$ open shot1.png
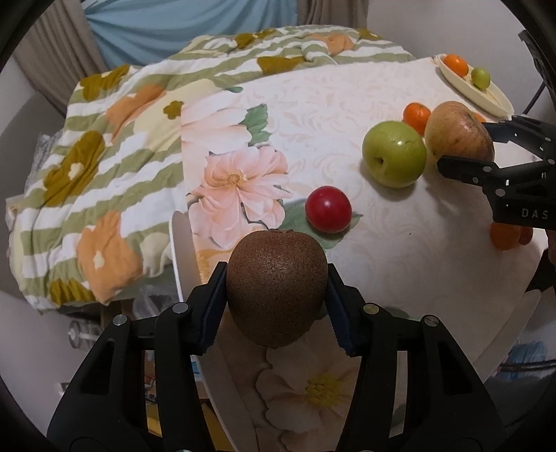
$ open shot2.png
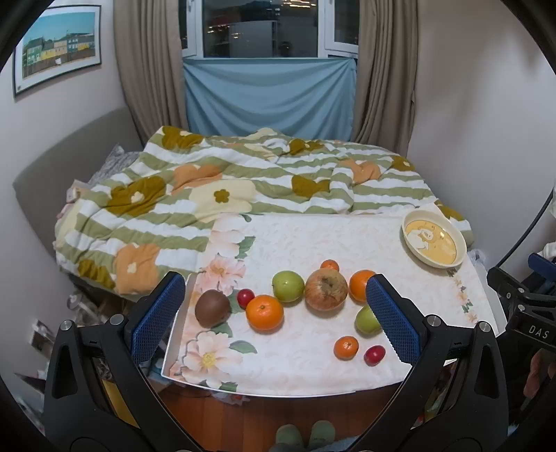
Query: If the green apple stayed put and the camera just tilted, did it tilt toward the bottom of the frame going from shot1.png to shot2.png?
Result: no
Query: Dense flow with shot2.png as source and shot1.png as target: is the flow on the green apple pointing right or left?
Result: right
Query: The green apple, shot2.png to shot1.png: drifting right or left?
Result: right
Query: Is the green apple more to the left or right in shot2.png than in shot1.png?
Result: left
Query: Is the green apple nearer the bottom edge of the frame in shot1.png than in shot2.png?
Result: no
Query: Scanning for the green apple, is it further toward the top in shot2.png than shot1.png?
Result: no
